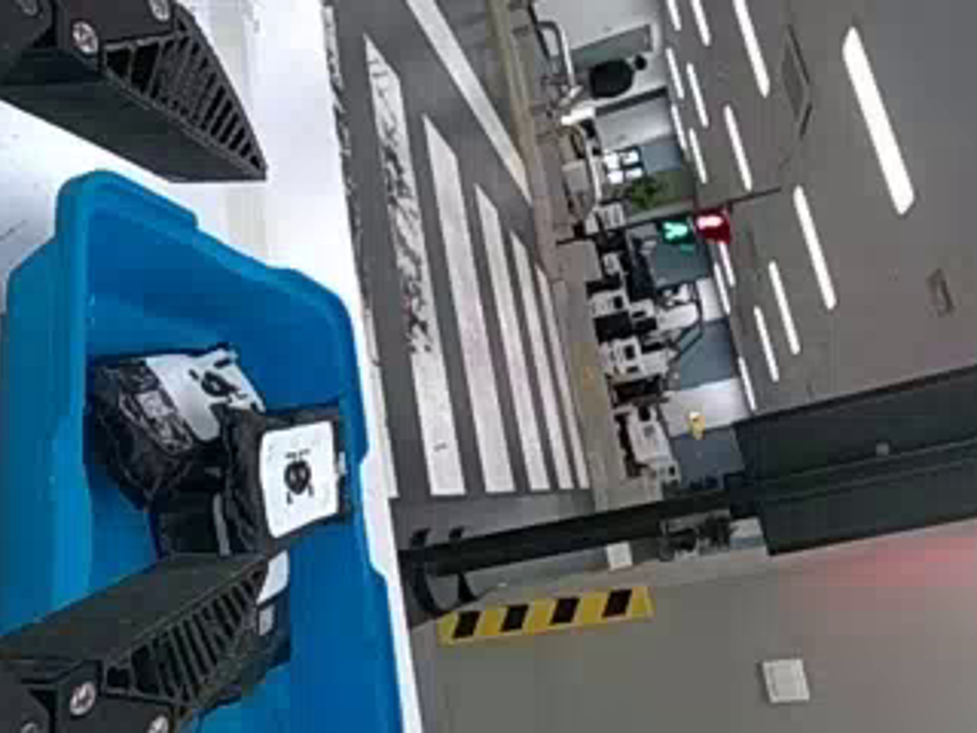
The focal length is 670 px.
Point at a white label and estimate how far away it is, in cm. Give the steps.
Pixel: (297, 450)
Edges: (293, 430), (307, 524)
Span in pixels = √((307 − 293)² + (524 − 430)²) = 95 px
Physical span ≈ 5.3 cm
Distance = focal length × physical span ÷ span in pixels = 670 × 5.3 ÷ 95 = 37.4 cm
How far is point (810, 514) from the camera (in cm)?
158.7
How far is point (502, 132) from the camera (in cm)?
635.5
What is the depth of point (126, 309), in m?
0.389
